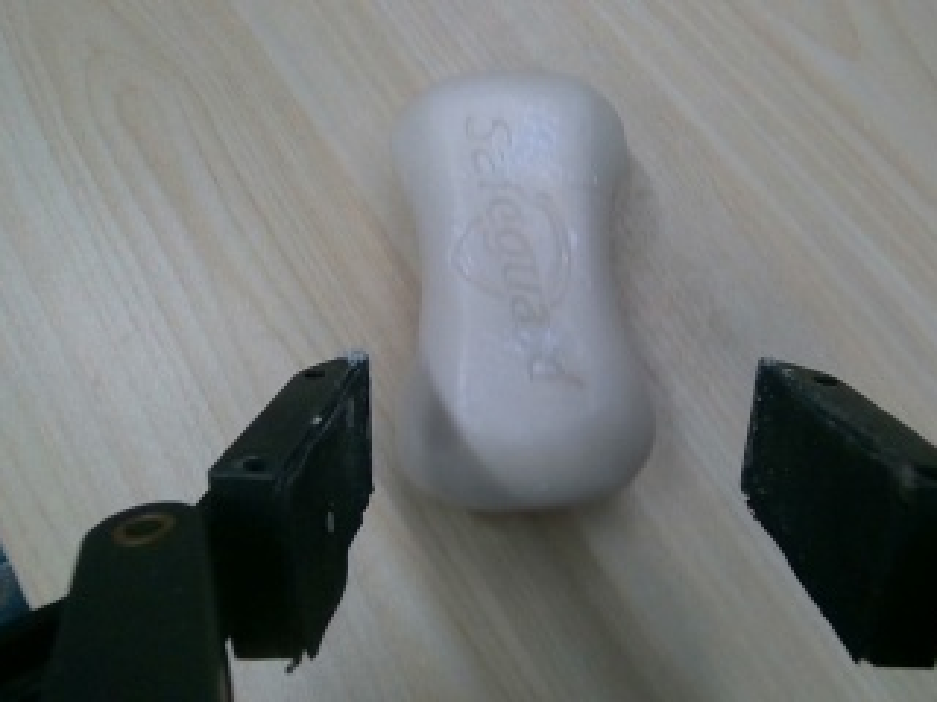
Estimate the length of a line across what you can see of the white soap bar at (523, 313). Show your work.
True size ≈ 8.7 cm
Opposite edges: (518, 73), (527, 506)
Size in the image = √((527 - 518)² + (506 - 73)²) = 433 px
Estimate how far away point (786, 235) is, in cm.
15.5
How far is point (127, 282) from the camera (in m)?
0.151
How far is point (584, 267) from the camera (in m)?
0.123
